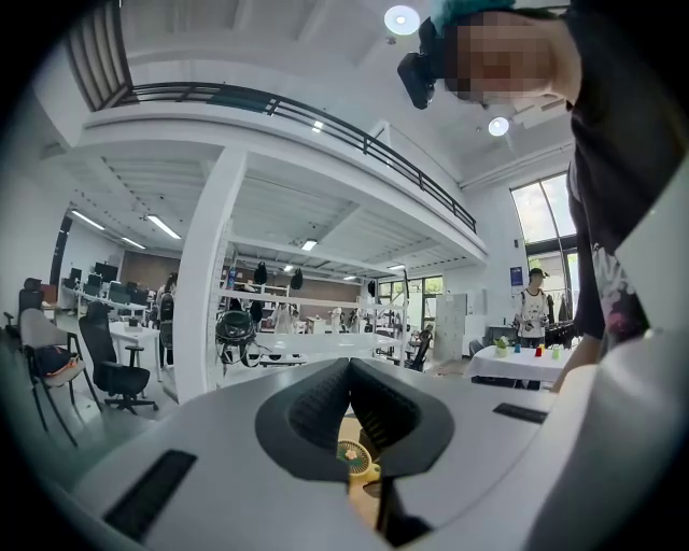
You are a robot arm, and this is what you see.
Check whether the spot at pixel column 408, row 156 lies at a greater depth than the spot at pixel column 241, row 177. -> yes
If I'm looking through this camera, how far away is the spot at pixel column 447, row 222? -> about 2.48 metres
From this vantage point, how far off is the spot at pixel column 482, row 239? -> about 3.65 metres
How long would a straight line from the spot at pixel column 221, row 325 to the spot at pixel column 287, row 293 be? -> about 4.42 metres
